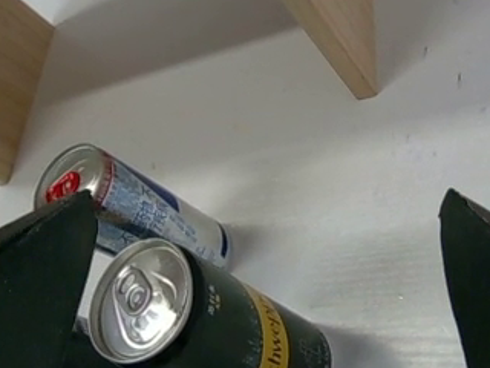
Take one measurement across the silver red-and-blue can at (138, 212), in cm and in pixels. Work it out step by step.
Actual size ~ 4.7 cm
Edges: (114, 252), (157, 183)
Size in the image = sqrt((157 - 114)**2 + (252 - 183)**2) = 81 px
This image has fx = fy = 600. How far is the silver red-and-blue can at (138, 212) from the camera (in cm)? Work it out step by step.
Depth = focal length * actual size / size in the image = 600 * 4.7 / 81 = 34.8 cm
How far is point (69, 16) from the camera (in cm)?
68.5
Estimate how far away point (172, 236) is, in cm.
36.8
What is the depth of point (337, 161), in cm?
41.7
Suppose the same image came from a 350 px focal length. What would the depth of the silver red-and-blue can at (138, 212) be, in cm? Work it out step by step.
Depth = focal length * actual size / size in the image = 350 * 4.7 / 81 = 20.3 cm
